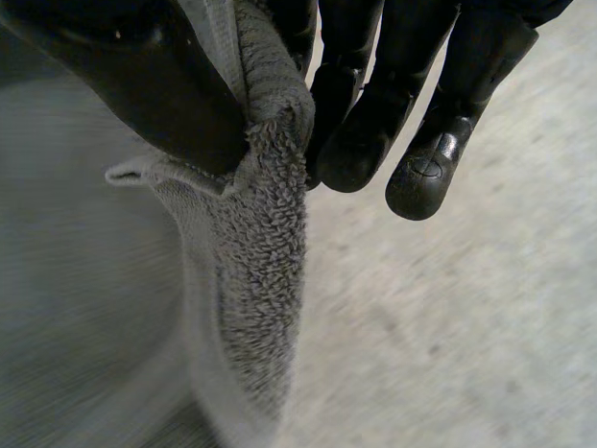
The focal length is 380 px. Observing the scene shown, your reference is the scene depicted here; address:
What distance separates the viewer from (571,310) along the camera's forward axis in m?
0.522

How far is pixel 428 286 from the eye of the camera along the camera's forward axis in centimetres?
53.1

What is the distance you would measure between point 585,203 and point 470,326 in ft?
0.906

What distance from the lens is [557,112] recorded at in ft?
2.094

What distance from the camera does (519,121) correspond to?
0.631m

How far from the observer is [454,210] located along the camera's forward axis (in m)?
0.572

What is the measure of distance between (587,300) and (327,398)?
388 mm

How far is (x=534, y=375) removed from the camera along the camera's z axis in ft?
1.617

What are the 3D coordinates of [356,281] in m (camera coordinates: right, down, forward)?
(0.081, 0.081, 0.533)

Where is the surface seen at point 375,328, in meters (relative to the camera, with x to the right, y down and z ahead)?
(0.104, 0.141, 0.511)

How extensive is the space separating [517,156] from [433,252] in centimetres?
22.6

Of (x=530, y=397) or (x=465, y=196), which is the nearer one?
(x=530, y=397)

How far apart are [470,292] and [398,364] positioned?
14.5 centimetres

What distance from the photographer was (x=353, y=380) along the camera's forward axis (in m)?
0.489

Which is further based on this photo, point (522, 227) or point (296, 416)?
point (522, 227)

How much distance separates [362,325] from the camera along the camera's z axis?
51.2 centimetres

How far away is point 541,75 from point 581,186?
22.0 centimetres

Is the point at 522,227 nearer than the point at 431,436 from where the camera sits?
No

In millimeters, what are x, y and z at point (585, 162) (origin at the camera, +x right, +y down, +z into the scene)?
(464, -99, 605)

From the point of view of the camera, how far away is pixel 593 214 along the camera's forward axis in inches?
22.54

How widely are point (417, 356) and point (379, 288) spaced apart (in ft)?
0.328
